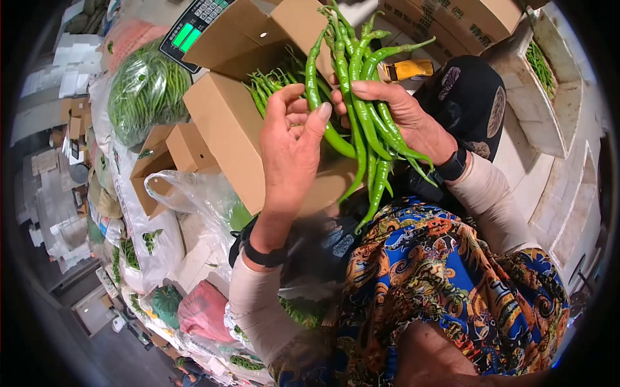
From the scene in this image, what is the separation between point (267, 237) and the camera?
215 millimetres

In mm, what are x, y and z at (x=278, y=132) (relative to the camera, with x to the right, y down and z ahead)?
(-32, -51, 193)

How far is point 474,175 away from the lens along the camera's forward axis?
0.701 ft

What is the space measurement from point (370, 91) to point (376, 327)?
0.875 ft

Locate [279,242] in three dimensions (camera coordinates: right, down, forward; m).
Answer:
(-0.039, 0.074, 0.234)

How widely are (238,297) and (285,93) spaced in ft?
0.932

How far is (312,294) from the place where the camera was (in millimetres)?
747

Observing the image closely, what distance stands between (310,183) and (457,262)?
0.690 ft

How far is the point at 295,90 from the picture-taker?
21.2 centimetres

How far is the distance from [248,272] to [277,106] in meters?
0.208

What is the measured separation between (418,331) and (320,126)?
9.61 inches

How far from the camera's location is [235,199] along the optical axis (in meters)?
0.442

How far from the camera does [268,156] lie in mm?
194

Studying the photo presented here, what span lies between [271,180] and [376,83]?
152 mm

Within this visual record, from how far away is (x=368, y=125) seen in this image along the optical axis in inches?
7.85

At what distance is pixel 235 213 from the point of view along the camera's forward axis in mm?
431

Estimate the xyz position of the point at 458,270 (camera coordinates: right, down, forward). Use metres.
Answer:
(0.176, 0.106, 0.171)

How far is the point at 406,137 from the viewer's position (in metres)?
0.233
